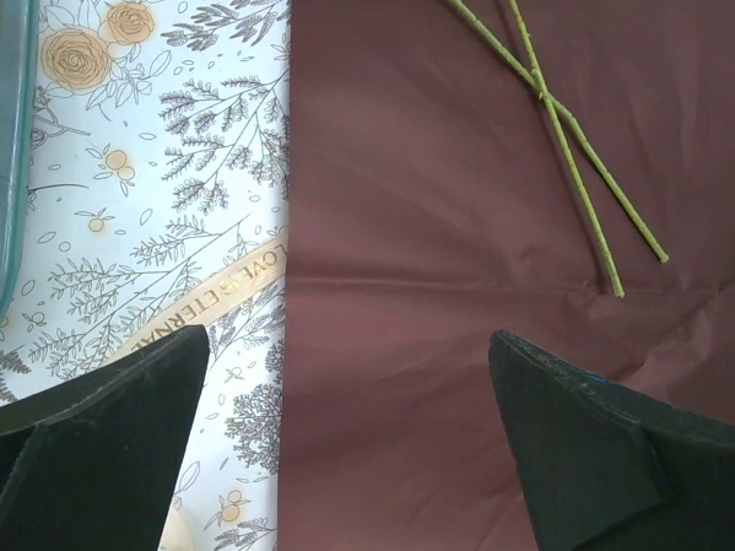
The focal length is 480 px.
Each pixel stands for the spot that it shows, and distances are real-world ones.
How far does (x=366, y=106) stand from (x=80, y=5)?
0.189m

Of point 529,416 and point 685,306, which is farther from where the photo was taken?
point 685,306

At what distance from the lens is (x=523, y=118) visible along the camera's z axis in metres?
0.370

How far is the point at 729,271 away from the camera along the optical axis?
42.3cm

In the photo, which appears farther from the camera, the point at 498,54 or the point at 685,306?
the point at 685,306

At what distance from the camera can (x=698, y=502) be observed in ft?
0.201

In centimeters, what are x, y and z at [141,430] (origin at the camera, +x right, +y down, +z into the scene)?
(-4.9, 3.4, 10.2)

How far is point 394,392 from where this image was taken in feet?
1.099

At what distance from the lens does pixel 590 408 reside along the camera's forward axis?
8.8 cm

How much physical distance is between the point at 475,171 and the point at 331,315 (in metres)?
0.151

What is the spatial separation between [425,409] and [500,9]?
0.993 ft

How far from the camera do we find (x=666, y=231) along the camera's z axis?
405 millimetres

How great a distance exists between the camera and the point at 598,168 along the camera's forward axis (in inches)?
15.16

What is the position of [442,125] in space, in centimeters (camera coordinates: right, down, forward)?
(5.4, -10.9, 35.2)

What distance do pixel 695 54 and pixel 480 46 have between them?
0.663ft

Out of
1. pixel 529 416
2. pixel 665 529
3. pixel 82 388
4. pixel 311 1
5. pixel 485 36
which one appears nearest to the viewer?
pixel 665 529

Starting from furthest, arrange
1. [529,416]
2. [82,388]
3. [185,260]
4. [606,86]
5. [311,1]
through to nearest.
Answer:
[606,86], [311,1], [185,260], [529,416], [82,388]

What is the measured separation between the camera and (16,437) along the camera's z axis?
64 mm

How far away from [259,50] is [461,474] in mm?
327

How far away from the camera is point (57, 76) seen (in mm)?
286

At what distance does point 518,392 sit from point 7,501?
0.108 meters

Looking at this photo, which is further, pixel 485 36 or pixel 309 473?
pixel 485 36

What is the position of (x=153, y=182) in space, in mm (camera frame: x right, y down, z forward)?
(-135, -59, 299)
